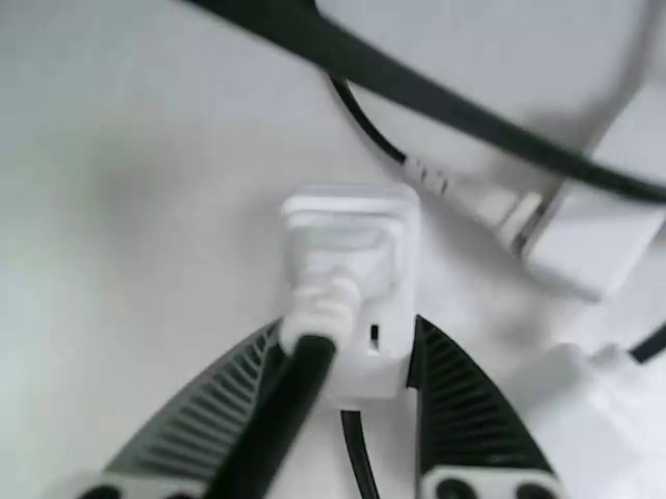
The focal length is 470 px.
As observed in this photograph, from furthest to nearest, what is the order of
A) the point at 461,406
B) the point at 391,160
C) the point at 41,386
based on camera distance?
the point at 41,386 > the point at 391,160 > the point at 461,406

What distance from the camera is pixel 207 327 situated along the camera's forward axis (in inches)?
6.63

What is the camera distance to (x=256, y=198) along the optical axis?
16.9 centimetres

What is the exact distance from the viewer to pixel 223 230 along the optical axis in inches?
6.74

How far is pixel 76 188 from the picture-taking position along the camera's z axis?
7.53 inches

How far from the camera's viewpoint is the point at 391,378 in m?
0.114

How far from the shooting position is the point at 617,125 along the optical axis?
0.118 meters

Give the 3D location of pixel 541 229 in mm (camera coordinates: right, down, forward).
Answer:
(51, -5, 115)

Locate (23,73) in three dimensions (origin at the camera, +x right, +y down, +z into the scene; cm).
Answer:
(-13.6, -7.9, 20.7)

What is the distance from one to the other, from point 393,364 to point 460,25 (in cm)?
11.5

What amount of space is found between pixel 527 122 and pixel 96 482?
14.4 centimetres

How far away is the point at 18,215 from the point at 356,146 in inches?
5.76

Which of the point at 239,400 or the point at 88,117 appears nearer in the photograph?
the point at 239,400

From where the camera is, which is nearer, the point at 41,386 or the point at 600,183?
the point at 600,183

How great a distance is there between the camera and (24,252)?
19.5 centimetres

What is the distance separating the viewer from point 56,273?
18.9cm

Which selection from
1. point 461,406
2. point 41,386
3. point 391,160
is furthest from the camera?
point 41,386

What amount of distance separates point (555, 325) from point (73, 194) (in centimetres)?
18.4

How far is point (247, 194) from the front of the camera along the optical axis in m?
0.170

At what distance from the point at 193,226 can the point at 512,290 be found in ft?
0.371

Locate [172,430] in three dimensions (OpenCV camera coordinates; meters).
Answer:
(-0.030, 0.033, 0.087)

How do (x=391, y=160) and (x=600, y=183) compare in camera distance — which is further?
(x=391, y=160)

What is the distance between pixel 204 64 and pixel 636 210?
153 millimetres
